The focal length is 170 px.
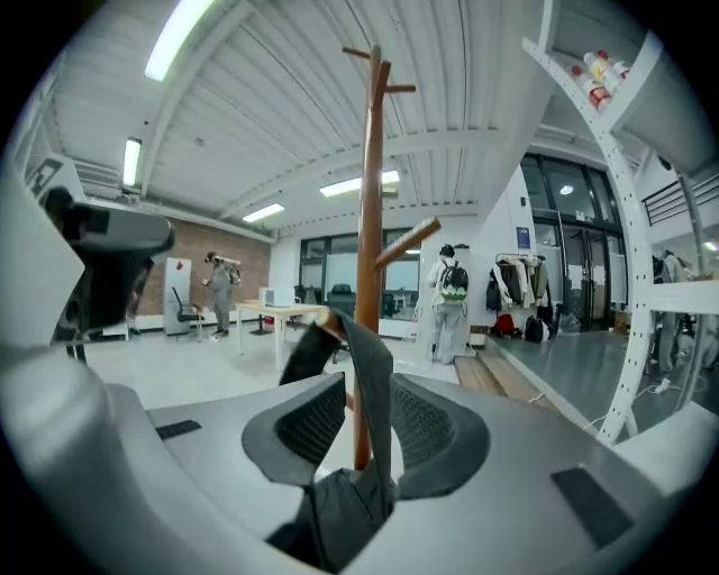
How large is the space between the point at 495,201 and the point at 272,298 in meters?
4.012

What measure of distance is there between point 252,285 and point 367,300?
5.225m

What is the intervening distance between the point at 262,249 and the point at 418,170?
458.7cm

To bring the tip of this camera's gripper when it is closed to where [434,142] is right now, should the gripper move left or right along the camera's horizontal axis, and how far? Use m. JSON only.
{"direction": "right", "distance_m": 0.835}

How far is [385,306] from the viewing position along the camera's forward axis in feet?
13.423

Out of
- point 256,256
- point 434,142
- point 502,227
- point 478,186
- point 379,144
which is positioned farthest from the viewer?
point 256,256

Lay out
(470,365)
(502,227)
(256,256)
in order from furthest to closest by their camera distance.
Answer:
(256,256), (502,227), (470,365)

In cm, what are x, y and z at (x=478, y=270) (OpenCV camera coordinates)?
(225.5, -38.1, 291.5)

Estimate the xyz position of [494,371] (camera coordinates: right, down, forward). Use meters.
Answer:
(1.536, 0.945, 1.554)

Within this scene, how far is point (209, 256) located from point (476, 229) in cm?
562.1

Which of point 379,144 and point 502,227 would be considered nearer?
point 379,144

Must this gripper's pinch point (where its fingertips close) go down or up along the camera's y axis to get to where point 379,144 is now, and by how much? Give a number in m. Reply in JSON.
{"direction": "up", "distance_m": 0.271}

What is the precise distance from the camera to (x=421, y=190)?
2.804 metres

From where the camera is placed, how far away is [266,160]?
1.974 m

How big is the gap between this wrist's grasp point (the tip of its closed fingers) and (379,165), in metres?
0.252

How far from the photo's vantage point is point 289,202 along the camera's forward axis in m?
3.371

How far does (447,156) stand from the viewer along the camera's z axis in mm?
1872

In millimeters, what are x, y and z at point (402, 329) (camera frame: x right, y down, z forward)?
(905, 893, 3665)

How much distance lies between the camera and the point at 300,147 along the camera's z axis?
1820 millimetres

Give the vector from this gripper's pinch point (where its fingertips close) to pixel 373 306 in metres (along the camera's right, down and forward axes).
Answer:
(0.021, -0.033, 0.099)

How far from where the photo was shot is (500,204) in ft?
8.930

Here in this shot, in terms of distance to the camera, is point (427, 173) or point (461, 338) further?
point (461, 338)

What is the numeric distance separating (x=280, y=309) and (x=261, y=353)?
117.5 centimetres

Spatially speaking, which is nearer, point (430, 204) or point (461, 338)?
point (461, 338)

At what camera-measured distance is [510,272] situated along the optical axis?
2.437 metres

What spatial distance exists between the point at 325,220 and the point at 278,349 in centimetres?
353.4

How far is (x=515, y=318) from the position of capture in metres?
2.360
